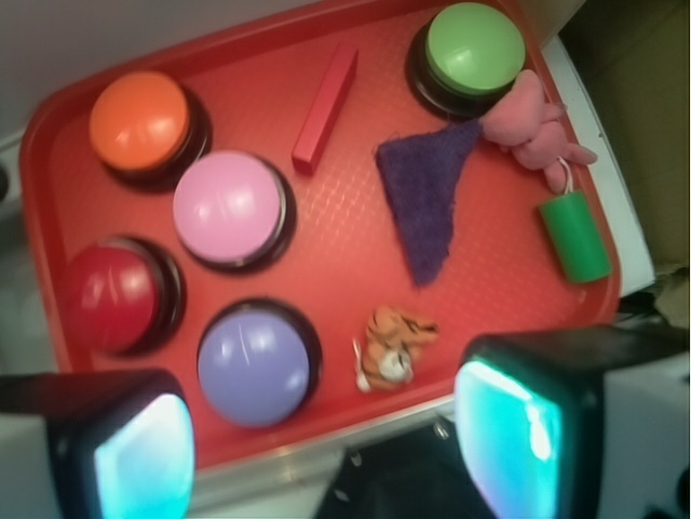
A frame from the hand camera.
measured depth of pixel (x=544, y=132): 234 mm
the small red block at (x=326, y=106)–the red tray at (x=324, y=243) distance: 95 mm
front-most of pixel (x=224, y=369), the red tray at (x=324, y=243): pixel (x=224, y=369)
estimated depth of the small red block at (x=326, y=106): 243 mm
which farther pixel (x=626, y=172) vs the red button at (x=107, y=297): pixel (x=626, y=172)
pixel (x=131, y=212) camera distance: 263 mm
pixel (x=531, y=98) depth value: 224 mm
pixel (x=340, y=100) distance to camera: 255 mm
